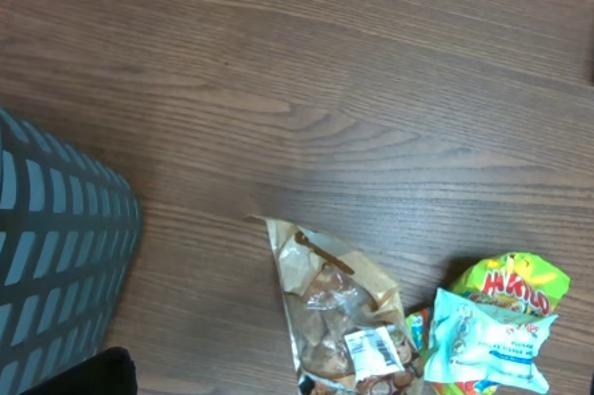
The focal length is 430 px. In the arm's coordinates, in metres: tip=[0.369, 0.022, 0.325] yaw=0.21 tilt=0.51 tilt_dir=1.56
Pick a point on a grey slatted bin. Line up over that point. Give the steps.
Grey slatted bin: at (33, 212)
Going straight down, the gripper lands at: (316, 269)
Error right in the image: about -0.143 m
Error up in the image: about 0.041 m
Image right, in the arm's axes = (cos(yaw), sin(yaw)) = (cos(0.21), sin(0.21)) = (0.978, 0.208)
Image up, in the arm's axes = (-sin(yaw), cos(yaw)) = (-0.208, 0.978)
Move = error right * image right + error up * image up = -0.143 * (0.978, 0.208) + 0.041 * (-0.208, 0.978) = (-0.148, 0.010) m
Target = tip + move = (0.369, 0.022) + (-0.148, 0.010) = (0.221, 0.032) m
Distance to move = sqrt((-0.148)^2 + 0.010^2) = 0.148 m
Lined up to begin with (within 0.02 m)? 0.148 >= 0.02, so no
